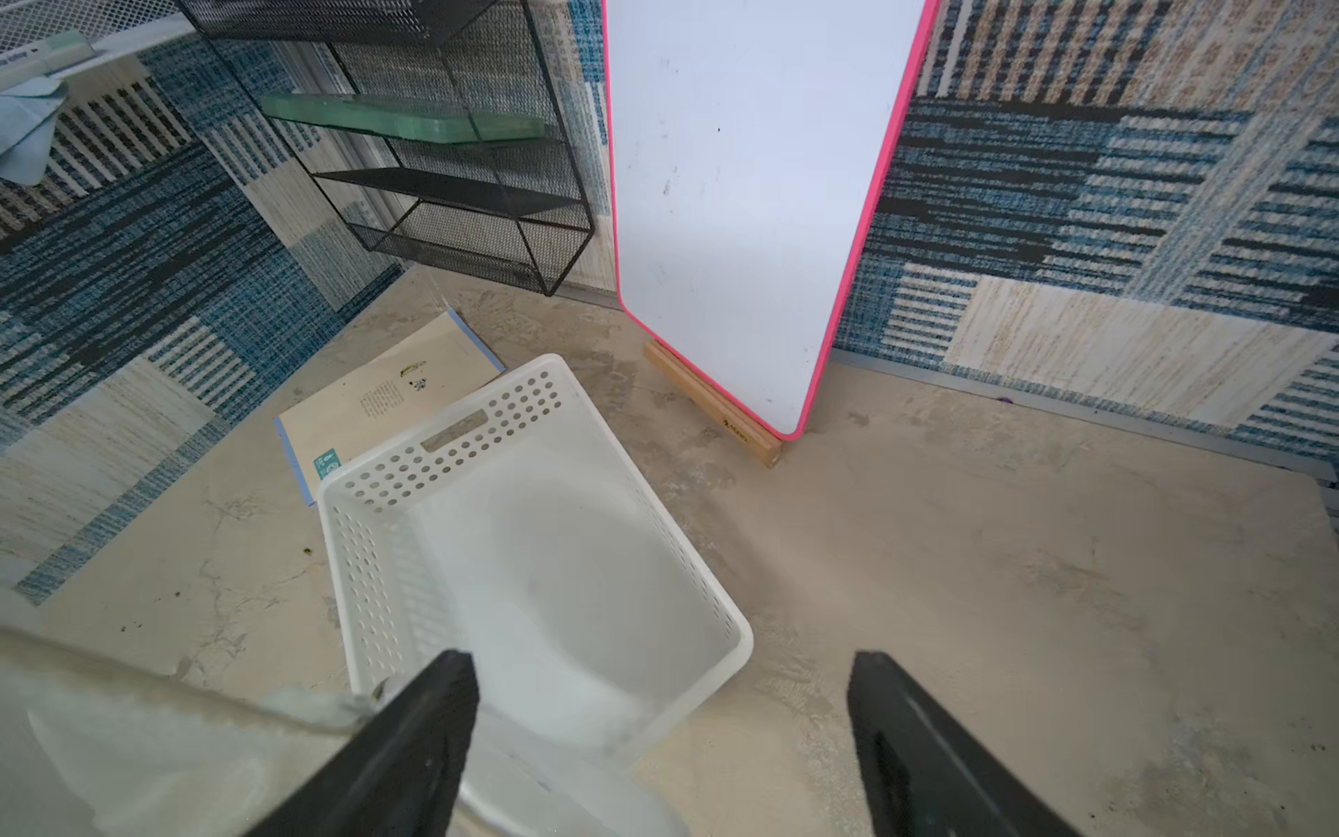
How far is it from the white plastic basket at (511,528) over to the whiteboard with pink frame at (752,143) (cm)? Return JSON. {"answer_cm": 39.1}
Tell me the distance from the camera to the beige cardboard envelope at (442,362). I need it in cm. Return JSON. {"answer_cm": 64.1}
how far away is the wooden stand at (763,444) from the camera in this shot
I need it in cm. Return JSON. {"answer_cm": 43.9}
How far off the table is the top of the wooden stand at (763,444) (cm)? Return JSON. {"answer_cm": 6.1}
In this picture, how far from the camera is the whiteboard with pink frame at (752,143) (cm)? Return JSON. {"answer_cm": 33.4}
